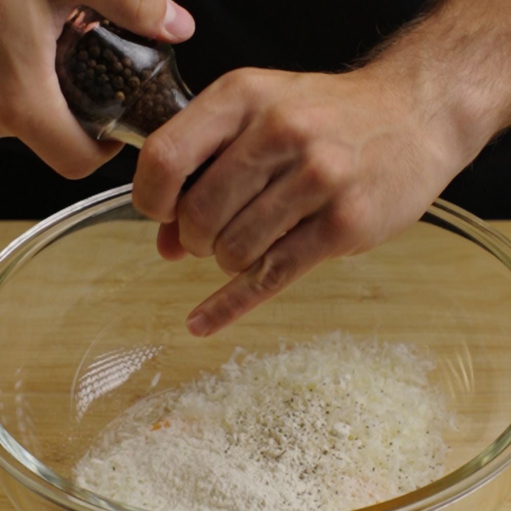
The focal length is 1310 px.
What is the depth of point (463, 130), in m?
0.626
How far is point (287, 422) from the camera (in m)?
0.649
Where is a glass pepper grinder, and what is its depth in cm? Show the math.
Position in the image: (117, 78)
Edges: (63, 30), (165, 121)
Apparent size = √((165 - 63)² + (121 - 30)²) = 137 px
Physical size ≈ 5.8 cm
Distance from the camera = focal length · physical size / apparent size = 1310 · 5.8 / 137 = 55.5 cm
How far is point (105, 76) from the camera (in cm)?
54.9
